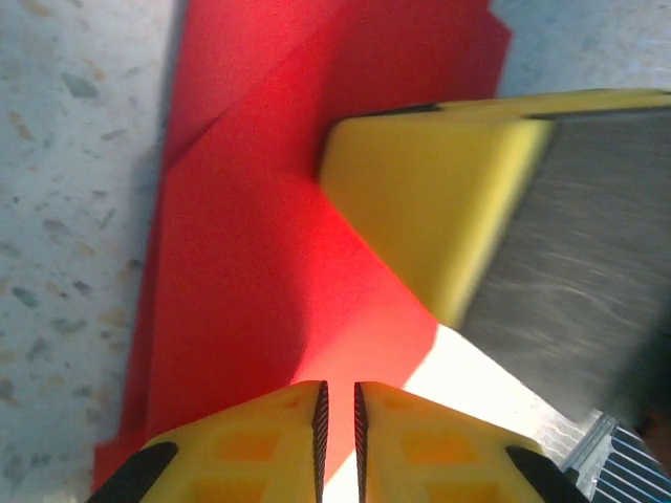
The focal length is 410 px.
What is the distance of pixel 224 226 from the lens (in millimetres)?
75

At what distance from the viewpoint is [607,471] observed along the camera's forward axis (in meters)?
0.570

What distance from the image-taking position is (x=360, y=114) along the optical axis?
3.45 inches

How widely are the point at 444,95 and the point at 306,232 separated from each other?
5.3 centimetres

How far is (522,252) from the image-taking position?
0.062m

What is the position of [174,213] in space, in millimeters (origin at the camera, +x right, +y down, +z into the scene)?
(-27, -6, 68)

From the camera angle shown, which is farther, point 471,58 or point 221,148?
point 471,58

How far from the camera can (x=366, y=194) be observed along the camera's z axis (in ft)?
0.244

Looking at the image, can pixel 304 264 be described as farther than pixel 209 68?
Yes

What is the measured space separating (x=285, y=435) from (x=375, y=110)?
6.8 cm

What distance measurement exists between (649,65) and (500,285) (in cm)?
23.0

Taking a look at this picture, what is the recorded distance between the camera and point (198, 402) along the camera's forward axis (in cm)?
8.4

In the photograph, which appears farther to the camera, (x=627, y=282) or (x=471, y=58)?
(x=471, y=58)

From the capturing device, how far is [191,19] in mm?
61

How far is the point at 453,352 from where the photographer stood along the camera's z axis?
15.8 centimetres

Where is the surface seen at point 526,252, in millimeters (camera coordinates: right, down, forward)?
(29, 0, 62)

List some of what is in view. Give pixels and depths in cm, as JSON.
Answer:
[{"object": "paper", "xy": [252, 272], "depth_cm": 8.2}]

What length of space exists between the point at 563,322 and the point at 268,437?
0.170ft
